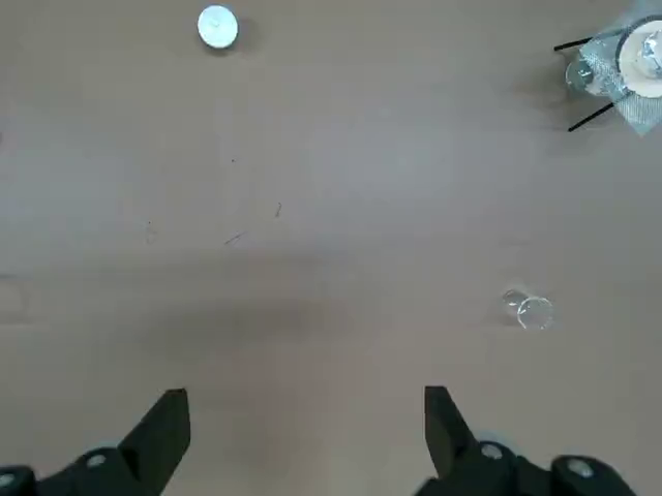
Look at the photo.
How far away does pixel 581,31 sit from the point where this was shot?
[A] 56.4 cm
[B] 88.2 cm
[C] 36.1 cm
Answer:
A
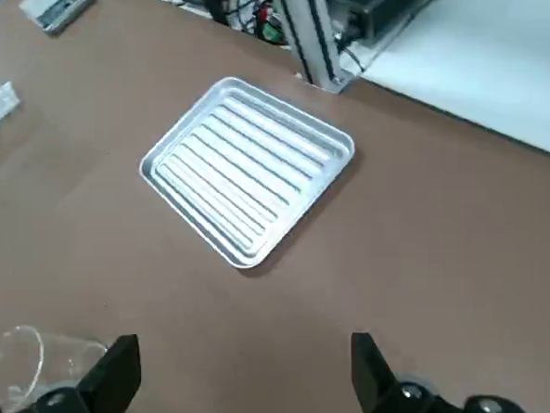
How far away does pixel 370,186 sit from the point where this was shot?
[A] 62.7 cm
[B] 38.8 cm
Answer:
B
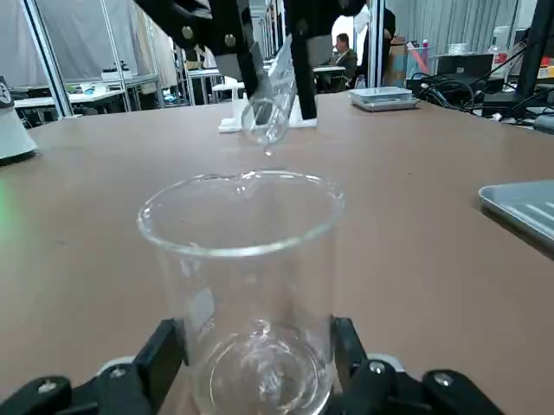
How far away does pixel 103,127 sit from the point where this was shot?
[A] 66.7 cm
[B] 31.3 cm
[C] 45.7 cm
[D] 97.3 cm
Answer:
D
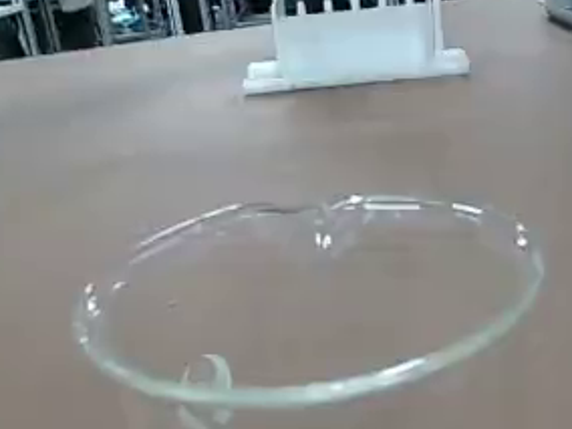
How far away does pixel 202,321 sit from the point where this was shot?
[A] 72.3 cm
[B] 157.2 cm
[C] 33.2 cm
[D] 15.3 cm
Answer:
C
